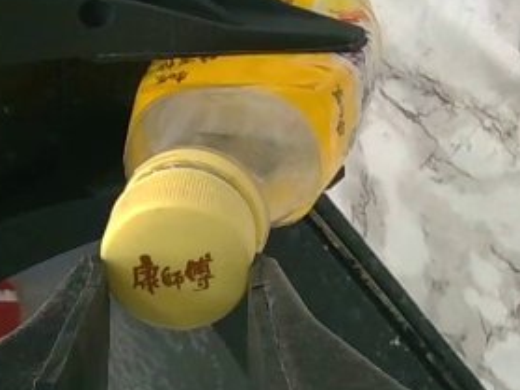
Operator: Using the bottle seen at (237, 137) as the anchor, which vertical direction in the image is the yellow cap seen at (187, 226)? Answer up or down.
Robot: Down
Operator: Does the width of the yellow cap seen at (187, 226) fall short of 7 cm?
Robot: Yes
